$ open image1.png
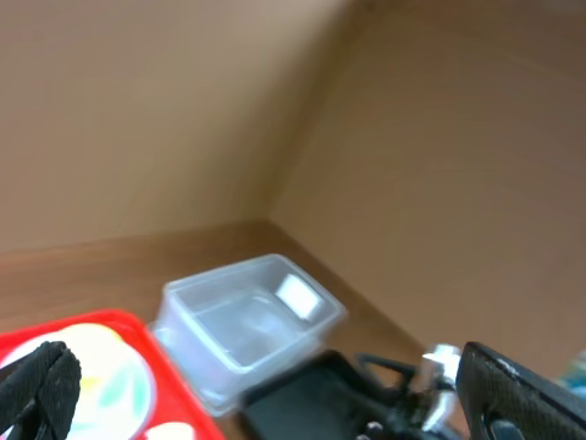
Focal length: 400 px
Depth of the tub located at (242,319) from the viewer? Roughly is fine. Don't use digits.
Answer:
Seventy-five centimetres
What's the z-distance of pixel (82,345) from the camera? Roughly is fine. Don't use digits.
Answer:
Forty-nine centimetres
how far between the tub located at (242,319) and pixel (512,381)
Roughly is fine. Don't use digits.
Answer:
Seventy centimetres
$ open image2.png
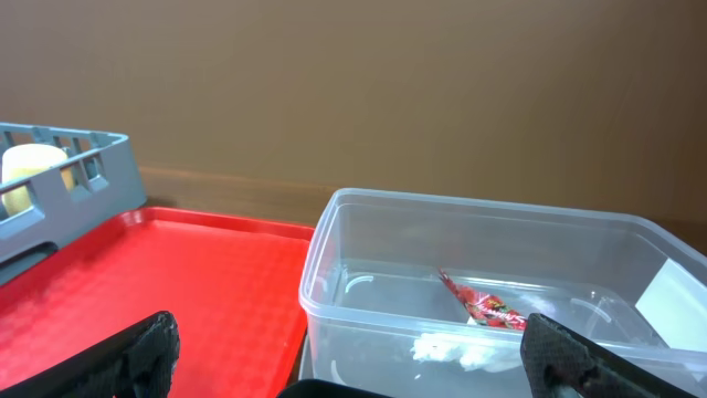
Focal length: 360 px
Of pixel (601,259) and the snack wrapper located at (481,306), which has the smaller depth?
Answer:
The snack wrapper located at (481,306)
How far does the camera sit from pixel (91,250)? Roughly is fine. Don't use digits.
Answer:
Forty-two centimetres
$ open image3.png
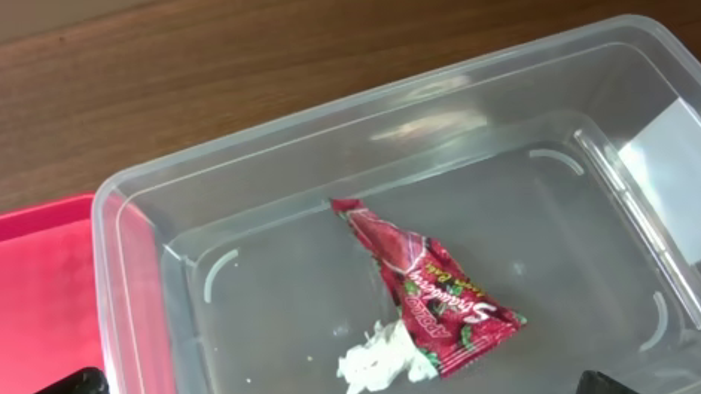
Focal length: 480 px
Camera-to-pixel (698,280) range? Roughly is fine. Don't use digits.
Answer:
Twenty-nine centimetres
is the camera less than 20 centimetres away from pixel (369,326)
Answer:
No
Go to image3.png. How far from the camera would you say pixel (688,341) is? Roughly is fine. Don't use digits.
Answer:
Twenty-nine centimetres
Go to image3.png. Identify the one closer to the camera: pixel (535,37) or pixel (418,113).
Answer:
Pixel (418,113)
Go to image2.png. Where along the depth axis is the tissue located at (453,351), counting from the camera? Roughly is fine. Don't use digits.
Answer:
Twenty-nine centimetres
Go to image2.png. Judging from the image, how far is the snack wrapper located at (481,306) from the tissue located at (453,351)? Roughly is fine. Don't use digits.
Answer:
Five centimetres
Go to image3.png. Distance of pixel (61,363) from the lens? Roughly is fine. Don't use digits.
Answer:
Twenty-nine centimetres
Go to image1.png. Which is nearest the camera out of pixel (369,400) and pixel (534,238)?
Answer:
Pixel (369,400)
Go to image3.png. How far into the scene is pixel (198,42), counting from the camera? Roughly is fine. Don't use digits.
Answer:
Forty-one centimetres
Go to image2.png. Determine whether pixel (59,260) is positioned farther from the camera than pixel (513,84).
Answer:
No
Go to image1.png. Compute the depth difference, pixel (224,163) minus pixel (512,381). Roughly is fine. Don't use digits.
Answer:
Eighty-one centimetres
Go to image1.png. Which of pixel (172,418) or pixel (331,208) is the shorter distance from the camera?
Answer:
Pixel (172,418)
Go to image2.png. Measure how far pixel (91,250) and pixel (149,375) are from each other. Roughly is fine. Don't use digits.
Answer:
Forty-three centimetres
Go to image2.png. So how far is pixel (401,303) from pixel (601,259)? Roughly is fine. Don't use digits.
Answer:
Twenty-two centimetres
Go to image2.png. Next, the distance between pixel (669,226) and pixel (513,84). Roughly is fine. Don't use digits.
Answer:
Thirty-five centimetres
